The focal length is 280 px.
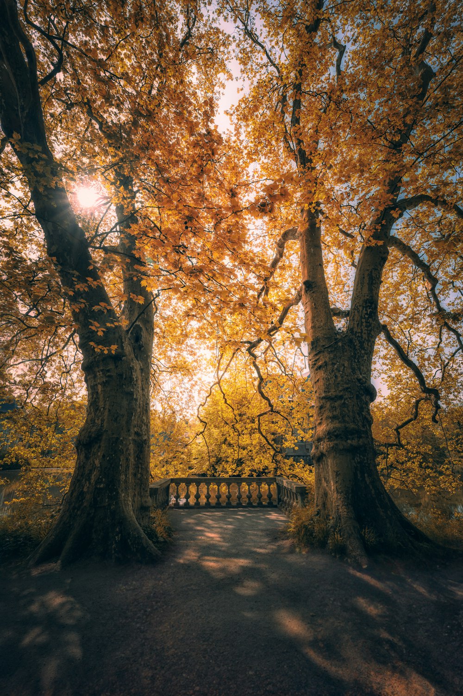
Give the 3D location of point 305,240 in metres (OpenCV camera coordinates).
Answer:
(1.71, -2.49, 6.56)

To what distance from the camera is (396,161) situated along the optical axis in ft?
18.4

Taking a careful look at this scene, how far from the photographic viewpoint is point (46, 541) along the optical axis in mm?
4172

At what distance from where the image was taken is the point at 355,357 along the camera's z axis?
221 inches

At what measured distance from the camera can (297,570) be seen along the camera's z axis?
408 cm

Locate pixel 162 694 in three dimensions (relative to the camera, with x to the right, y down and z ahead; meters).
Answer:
(-0.52, 2.62, 2.14)

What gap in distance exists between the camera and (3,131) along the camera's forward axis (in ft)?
15.2

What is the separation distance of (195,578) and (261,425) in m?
9.69

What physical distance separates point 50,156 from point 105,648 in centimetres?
652

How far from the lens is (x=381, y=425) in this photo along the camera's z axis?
17.5 m

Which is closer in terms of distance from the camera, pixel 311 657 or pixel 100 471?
pixel 311 657

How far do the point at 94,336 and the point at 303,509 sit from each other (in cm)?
579

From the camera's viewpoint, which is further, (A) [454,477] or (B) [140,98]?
(A) [454,477]

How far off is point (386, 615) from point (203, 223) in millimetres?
5285

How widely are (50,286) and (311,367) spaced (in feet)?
16.6

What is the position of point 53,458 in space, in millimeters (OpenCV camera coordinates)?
(-6540, 4065, 10383)

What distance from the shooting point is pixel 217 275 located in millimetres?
4129

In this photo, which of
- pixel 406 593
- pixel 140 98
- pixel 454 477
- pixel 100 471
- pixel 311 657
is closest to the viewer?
pixel 311 657

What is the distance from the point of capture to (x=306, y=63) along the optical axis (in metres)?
6.29

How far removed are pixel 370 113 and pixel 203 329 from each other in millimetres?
5831

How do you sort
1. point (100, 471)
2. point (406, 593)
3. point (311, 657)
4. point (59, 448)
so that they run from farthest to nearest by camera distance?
point (59, 448)
point (100, 471)
point (406, 593)
point (311, 657)

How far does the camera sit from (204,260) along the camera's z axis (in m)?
4.13

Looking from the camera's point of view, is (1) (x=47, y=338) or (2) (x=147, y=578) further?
(1) (x=47, y=338)
